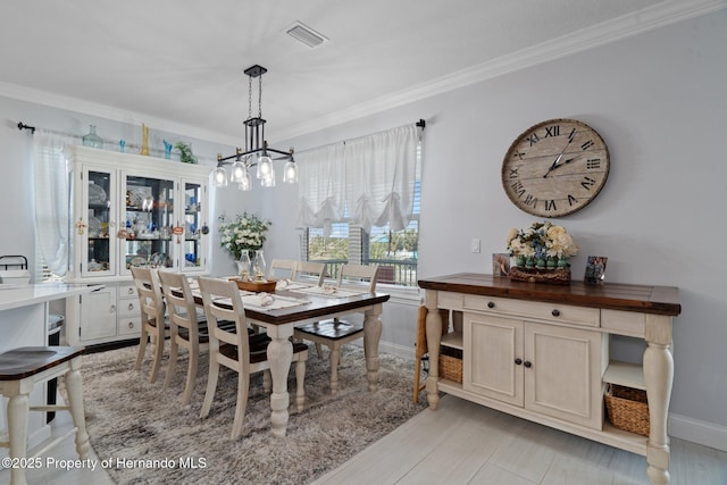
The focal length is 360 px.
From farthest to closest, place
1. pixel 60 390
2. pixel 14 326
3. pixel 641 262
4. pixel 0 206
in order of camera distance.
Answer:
1. pixel 0 206
2. pixel 60 390
3. pixel 641 262
4. pixel 14 326

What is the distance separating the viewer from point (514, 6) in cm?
227

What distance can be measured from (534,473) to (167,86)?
412 cm

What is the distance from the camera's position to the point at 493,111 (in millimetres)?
3023

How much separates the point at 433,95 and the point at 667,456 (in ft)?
9.97

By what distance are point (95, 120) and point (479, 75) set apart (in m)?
4.05

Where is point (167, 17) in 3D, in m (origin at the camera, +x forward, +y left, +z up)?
(2.35, 1.28, 1.47)

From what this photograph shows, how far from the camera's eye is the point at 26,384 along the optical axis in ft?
4.73

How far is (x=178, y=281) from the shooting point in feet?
8.25

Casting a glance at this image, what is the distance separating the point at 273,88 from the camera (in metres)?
3.44

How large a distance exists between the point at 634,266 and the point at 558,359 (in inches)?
35.9

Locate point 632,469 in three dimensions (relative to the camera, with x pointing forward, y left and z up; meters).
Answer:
(1.87, -1.39, -1.18)

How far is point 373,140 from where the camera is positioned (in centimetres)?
380

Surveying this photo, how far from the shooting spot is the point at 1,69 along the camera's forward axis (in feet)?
10.1

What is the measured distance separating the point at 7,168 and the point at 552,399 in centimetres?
496

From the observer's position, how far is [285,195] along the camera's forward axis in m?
4.87

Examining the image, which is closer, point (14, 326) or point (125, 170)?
point (14, 326)

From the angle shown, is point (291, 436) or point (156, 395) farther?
point (156, 395)

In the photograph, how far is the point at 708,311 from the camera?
212 centimetres

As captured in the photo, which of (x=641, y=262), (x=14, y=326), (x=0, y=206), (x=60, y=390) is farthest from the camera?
(x=0, y=206)

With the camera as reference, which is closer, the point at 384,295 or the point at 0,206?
the point at 384,295

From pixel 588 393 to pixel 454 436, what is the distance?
0.79 m

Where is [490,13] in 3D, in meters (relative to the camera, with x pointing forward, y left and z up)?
(2.34, -0.82, 1.49)
